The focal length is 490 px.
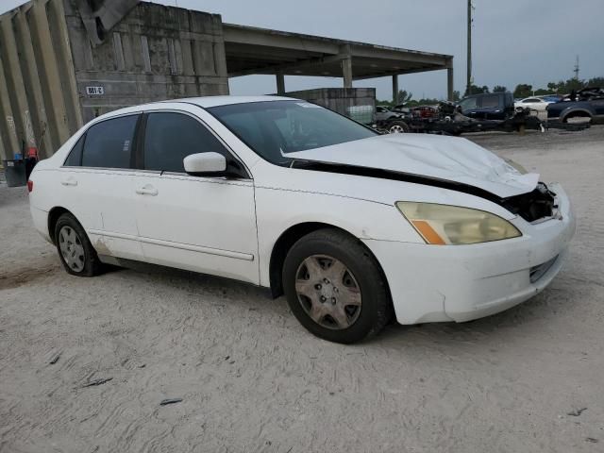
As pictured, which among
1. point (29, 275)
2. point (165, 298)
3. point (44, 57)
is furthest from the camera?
point (44, 57)

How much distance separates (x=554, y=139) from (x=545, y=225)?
15121mm

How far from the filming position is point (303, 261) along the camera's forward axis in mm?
2998

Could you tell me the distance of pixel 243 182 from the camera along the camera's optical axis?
10.6 feet

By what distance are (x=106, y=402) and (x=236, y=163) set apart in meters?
1.63

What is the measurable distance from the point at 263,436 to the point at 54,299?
2762 millimetres

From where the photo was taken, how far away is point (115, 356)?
313cm

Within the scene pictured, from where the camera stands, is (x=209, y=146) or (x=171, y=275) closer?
(x=209, y=146)

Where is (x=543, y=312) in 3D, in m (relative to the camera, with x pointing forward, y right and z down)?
(3.25, 1.59, 0.57)

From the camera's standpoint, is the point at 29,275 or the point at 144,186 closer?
the point at 144,186

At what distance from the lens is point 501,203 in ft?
9.05

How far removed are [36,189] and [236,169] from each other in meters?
2.75

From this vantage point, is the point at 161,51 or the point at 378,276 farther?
the point at 161,51

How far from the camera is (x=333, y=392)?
8.43ft

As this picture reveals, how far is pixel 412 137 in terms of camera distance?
12.7ft

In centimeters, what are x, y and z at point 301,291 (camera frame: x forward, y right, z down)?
(307, 0, 40)

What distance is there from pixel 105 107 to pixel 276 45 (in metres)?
13.7

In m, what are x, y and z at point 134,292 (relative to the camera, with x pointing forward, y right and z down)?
(4.29, -1.45, 0.57)

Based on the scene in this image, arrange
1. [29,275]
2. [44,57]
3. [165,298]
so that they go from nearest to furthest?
[165,298] < [29,275] < [44,57]

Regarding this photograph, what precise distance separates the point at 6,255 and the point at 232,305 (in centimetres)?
368

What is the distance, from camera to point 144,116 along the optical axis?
4020mm

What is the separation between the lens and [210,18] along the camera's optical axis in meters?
20.0

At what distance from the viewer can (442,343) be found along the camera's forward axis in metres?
3.00
